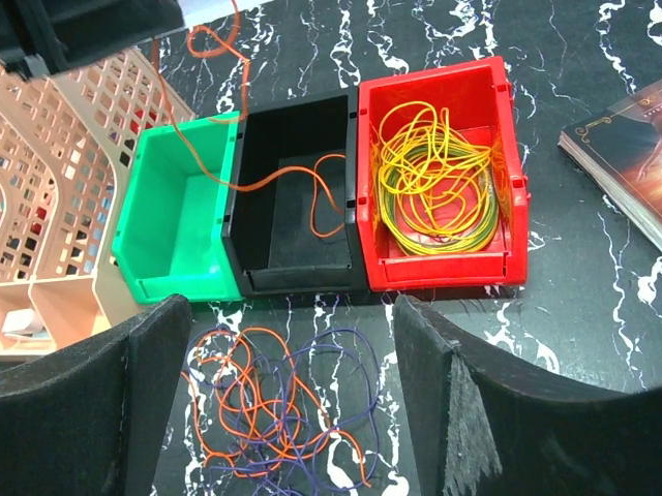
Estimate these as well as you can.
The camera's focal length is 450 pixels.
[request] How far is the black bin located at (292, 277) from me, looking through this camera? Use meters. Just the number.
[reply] 0.391
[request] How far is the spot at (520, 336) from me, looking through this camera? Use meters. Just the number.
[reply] 0.354
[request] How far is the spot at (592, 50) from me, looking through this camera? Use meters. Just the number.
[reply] 0.436
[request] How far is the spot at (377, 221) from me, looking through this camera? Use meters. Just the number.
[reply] 0.367
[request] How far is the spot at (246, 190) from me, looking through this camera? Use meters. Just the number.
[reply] 0.414
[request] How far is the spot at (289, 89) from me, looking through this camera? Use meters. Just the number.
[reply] 0.546
